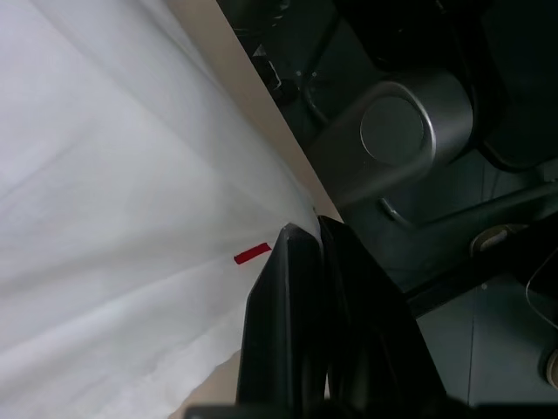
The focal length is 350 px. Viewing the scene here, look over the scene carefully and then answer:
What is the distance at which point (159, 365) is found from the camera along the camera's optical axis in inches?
5.85

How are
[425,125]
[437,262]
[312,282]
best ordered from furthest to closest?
[437,262] → [425,125] → [312,282]

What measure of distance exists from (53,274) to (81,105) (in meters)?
0.070

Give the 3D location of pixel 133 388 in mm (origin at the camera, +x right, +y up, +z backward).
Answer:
(-63, -78, -149)

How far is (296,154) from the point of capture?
12.9 centimetres

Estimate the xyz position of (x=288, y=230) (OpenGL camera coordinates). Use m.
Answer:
(0.002, -0.005, -0.085)

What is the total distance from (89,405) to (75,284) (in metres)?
0.053

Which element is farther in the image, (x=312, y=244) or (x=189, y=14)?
(x=189, y=14)

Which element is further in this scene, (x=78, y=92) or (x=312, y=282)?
(x=78, y=92)

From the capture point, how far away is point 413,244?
2.783ft

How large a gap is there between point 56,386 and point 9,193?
0.276 feet

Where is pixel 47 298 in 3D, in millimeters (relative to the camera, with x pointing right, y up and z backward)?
(-97, -37, -142)

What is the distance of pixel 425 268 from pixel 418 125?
25.66 inches

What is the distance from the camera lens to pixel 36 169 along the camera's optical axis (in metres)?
0.134

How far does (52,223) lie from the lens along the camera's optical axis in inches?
5.47

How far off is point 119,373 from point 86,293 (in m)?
0.038

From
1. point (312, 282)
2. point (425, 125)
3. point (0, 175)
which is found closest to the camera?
point (312, 282)

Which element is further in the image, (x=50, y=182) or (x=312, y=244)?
(x=50, y=182)

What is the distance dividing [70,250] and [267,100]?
103 millimetres

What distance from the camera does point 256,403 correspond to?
0.185ft

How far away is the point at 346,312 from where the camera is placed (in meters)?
0.063

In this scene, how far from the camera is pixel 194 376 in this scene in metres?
0.150

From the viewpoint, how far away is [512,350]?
33.51 inches
